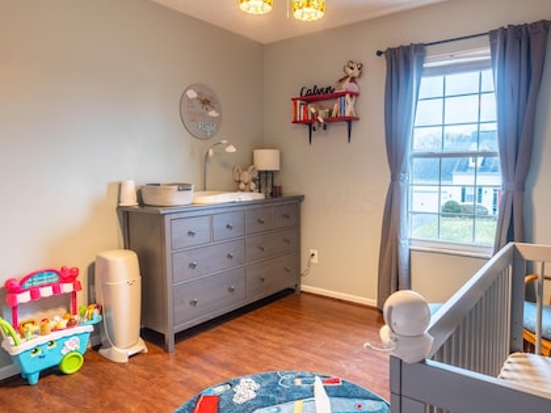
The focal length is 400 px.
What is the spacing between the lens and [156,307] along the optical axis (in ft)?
8.96

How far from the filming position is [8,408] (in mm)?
2092

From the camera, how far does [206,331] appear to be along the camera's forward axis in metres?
2.99

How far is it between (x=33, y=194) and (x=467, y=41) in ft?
9.89

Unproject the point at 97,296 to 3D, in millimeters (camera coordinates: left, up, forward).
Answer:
(1137, -580, 2653)

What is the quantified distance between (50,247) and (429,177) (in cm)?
270

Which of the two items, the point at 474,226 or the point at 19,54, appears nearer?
the point at 19,54

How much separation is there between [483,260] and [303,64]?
224cm

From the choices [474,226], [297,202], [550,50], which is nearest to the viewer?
[550,50]

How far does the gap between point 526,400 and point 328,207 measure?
292cm

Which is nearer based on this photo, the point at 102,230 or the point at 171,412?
the point at 171,412

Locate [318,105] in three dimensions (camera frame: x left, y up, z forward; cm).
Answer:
(-39, 90, 356)

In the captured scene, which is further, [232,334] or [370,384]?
[232,334]

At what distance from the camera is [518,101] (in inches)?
99.8

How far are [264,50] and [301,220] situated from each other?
171 centimetres

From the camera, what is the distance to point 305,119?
354cm

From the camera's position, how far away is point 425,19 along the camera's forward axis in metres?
2.95

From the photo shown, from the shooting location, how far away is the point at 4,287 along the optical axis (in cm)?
234

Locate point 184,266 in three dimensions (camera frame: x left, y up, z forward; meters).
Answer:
(0.60, -0.40, 2.72)

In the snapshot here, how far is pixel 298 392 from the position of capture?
214cm

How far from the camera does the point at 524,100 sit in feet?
8.28

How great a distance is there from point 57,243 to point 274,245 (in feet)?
5.37

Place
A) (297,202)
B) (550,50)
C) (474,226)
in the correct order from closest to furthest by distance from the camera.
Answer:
(550,50) → (474,226) → (297,202)
